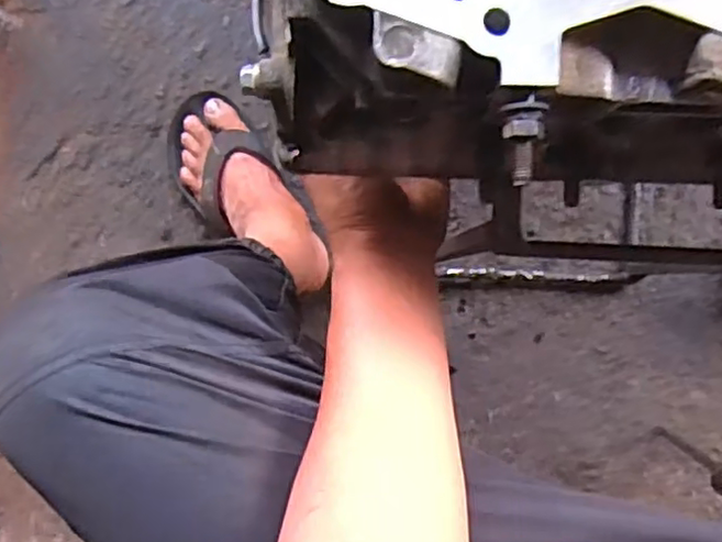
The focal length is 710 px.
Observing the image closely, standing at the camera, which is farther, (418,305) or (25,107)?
(25,107)

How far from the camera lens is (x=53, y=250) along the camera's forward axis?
80.1cm

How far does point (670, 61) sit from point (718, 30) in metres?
0.02

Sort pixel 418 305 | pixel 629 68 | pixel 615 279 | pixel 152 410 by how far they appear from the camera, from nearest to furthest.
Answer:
pixel 629 68 < pixel 152 410 < pixel 418 305 < pixel 615 279

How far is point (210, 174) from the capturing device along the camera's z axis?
749 millimetres

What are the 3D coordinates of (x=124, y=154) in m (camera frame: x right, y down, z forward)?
(-0.272, -0.132, 0.799)

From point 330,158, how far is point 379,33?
10.6cm

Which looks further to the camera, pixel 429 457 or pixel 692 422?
pixel 692 422

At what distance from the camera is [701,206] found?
796 millimetres

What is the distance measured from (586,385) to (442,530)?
52.8 cm

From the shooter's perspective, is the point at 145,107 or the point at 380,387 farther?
the point at 145,107

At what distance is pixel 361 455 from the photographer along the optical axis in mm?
326

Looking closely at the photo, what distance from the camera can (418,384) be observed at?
0.35 metres

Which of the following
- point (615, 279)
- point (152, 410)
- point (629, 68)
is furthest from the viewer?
point (615, 279)

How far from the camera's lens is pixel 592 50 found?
0.27 metres

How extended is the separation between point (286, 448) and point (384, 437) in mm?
54

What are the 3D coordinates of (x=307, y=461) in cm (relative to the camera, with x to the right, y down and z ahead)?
(-2.7, 9.3, 34.2)

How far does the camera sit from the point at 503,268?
0.79 m

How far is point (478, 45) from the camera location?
10.18 inches

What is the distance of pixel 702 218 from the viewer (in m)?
0.80

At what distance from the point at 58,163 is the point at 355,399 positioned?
60.2 centimetres

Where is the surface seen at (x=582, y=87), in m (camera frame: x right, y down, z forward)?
(0.083, -0.069, 0.274)

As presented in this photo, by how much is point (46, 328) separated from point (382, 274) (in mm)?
173
